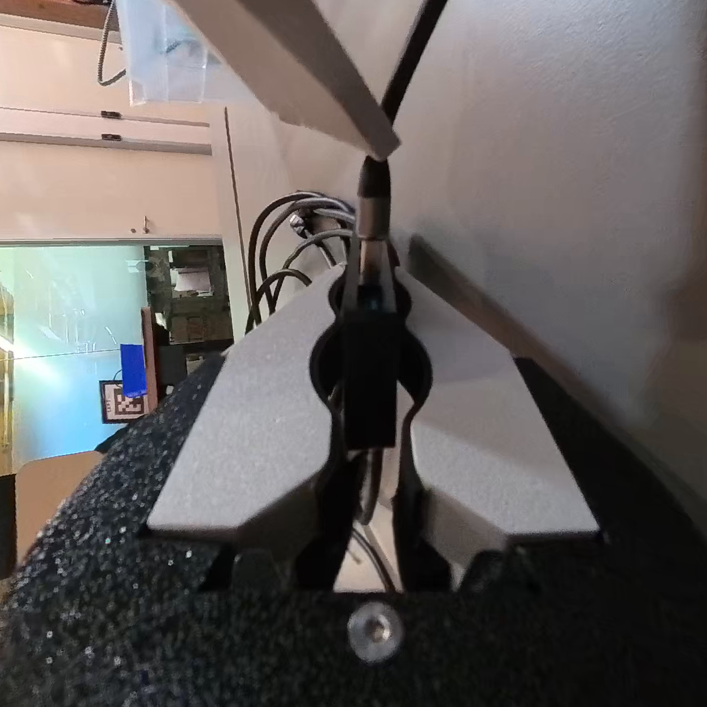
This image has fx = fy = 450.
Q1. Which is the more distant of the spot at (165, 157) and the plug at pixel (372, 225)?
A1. the spot at (165, 157)

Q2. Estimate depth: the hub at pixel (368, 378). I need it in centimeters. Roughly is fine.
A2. 9 cm

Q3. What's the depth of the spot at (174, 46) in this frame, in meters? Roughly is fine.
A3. 0.29 m

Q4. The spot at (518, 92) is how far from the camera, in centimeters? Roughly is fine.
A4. 11 cm

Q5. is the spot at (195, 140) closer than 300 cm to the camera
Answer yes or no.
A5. no

